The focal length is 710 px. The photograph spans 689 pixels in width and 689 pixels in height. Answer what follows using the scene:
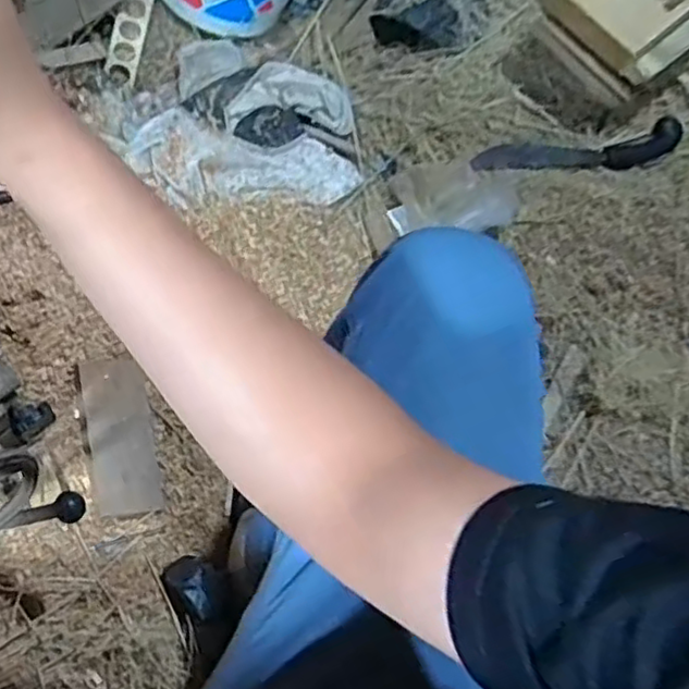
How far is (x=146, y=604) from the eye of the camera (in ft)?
2.610

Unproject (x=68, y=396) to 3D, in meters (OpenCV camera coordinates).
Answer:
(-0.364, 0.067, 0.867)

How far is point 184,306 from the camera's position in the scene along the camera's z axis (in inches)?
12.82

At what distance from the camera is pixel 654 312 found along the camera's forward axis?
1.279 meters

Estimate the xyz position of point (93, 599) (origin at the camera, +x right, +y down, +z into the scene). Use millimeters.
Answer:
(-309, 313, 797)

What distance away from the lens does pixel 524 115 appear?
140.4cm

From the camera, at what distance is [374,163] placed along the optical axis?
123.2cm

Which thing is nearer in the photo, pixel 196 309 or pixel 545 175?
pixel 196 309

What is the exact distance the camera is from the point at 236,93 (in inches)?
44.89

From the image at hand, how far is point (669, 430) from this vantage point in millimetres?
1197

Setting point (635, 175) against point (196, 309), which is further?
point (635, 175)

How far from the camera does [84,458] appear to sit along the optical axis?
85.3 cm

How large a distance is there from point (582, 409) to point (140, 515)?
27.05 inches

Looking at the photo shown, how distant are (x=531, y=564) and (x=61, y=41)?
1135mm

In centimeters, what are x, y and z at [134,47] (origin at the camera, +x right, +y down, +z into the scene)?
(-36.9, -50.3, 121.1)

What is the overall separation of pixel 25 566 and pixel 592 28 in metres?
1.171

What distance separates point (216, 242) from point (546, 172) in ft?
1.987

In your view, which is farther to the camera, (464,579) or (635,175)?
(635,175)

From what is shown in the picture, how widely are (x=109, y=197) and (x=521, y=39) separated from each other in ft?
4.174

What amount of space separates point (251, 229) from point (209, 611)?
59.1 centimetres

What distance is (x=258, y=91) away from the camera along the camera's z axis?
1.171 m
